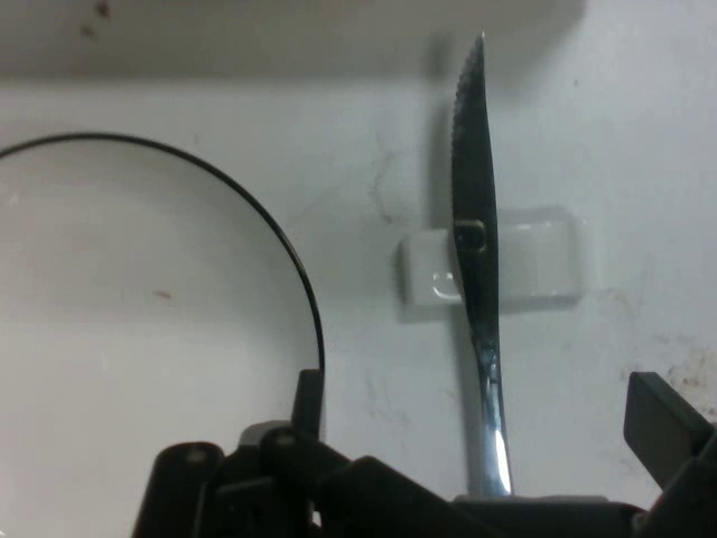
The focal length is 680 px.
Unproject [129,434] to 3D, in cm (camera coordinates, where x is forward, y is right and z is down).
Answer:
(26.4, -8.9, 6.4)

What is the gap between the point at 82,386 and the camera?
0.267 meters

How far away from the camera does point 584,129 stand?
0.272 metres

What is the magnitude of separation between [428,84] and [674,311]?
0.131m

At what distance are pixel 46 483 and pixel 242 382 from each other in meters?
0.084

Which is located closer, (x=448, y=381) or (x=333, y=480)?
(x=333, y=480)

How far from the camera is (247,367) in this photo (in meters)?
0.266

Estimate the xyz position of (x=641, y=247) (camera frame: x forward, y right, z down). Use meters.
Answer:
(0.267, 0.110, -0.008)

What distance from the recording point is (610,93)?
273mm

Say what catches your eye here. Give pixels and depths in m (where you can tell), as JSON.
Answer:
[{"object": "silver serrated table knife", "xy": [476, 258], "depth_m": 0.248}, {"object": "small clear plastic rest block", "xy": [538, 261]}]

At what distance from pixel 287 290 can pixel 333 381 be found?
0.040m

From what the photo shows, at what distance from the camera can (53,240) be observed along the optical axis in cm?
27.1

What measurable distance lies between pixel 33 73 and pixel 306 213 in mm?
127

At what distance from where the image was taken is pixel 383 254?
10.60 inches

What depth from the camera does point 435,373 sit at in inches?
10.42

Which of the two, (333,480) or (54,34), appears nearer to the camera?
(333,480)

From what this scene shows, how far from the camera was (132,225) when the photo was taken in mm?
271
